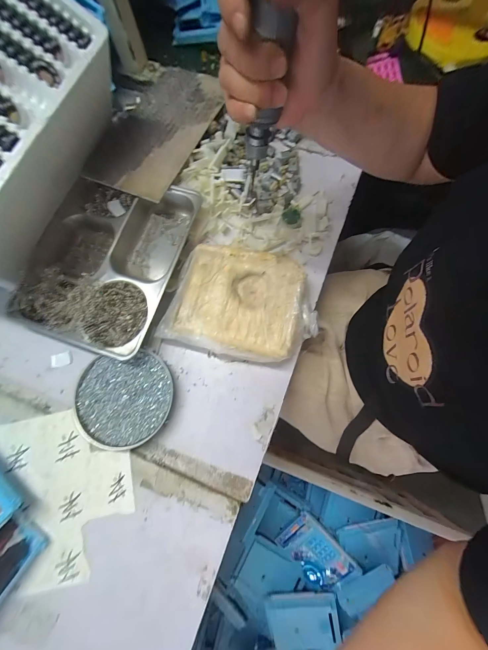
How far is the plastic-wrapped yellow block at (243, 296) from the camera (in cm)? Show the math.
Edges: (179, 284), (309, 322)
Real size ≈ 20.3 cm
Apparent size = √((309 − 179)² + (322 − 284)²) = 135 px
Focal length ≈ 250 px
Depth = focal length × real size ÷ apparent size = 250 × 20.3 ÷ 135 = 37.6 cm
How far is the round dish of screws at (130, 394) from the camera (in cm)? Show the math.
Edges: (140, 350), (140, 446)
Real size ≈ 13.7 cm
Apparent size = 446 − 350 = 96 px
Depth = focal length × real size ÷ apparent size = 250 × 13.7 ÷ 96 = 35.7 cm
